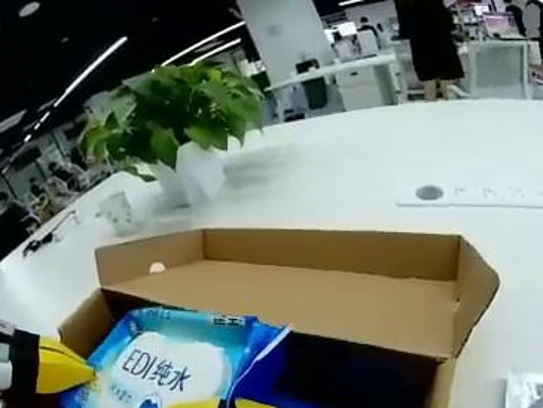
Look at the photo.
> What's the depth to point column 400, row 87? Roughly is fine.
108 inches.
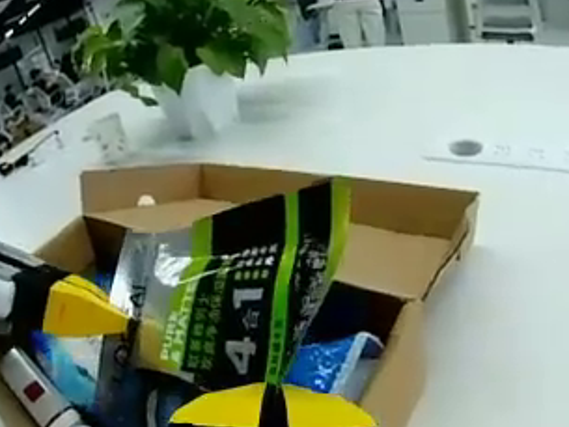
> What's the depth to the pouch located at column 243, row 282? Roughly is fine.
6 inches.
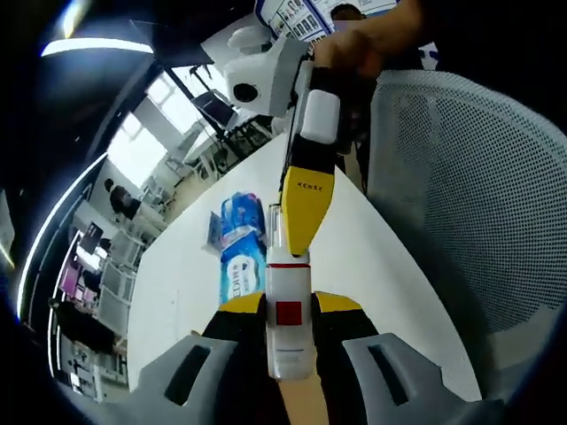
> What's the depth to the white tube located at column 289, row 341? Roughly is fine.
4 inches.
